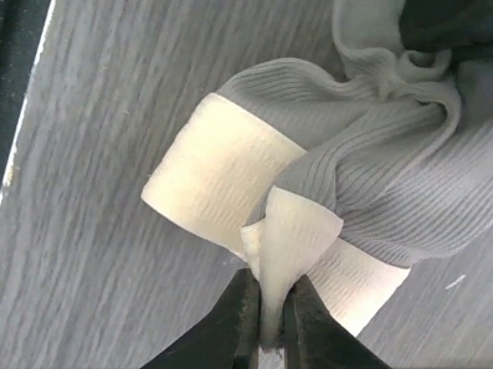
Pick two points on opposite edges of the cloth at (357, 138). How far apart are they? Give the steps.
Physical span ≈ 7.6 cm
Opposite edges: (262, 63), (478, 234)
Span in the image = √((478 - 262)² + (234 - 63)²) = 275 px
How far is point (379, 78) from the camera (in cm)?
15.6
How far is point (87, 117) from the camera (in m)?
0.148
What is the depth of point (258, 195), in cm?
13.9
